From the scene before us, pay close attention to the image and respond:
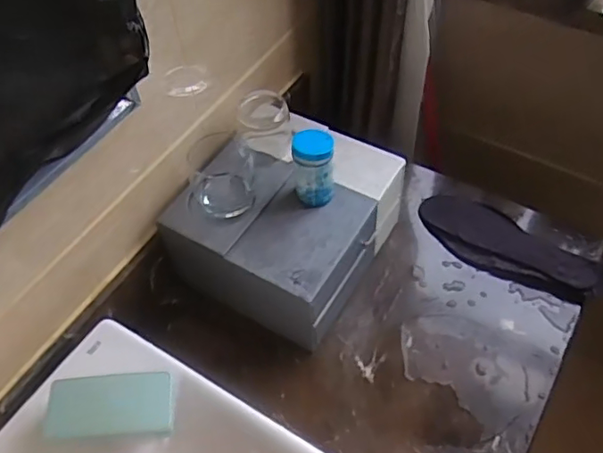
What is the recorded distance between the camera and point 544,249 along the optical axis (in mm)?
787

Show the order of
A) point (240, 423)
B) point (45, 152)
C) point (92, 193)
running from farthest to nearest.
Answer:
point (92, 193) > point (240, 423) > point (45, 152)

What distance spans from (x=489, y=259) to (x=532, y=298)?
0.249 ft

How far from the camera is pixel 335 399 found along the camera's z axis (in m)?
0.700

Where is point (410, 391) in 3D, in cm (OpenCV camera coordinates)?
(13.3, 20.1, 70.1)

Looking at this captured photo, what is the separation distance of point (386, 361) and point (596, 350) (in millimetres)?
845

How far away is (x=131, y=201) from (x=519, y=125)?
0.790m

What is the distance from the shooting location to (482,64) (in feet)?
3.513

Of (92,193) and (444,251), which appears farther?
(444,251)

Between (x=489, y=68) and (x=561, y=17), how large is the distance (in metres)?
0.179

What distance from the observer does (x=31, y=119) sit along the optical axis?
1.542 feet

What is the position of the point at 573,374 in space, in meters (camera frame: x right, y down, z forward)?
(0.612, 0.335, 1.301)

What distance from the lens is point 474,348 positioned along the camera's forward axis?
73.3 cm

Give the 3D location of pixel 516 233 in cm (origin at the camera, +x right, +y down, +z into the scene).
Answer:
(30.1, 0.9, 81.1)

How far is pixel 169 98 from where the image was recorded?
0.696 m

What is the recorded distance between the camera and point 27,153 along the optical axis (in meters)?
0.474

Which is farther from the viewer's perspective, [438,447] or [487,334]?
[487,334]

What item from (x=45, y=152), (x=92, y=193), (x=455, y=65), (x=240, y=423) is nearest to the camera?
(x=45, y=152)

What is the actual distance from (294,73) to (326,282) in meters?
0.412

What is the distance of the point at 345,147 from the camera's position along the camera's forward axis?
2.566ft

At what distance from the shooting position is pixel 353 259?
28.25 inches

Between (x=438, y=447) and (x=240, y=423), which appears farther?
(x=438, y=447)

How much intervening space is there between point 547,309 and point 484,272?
9.2 centimetres
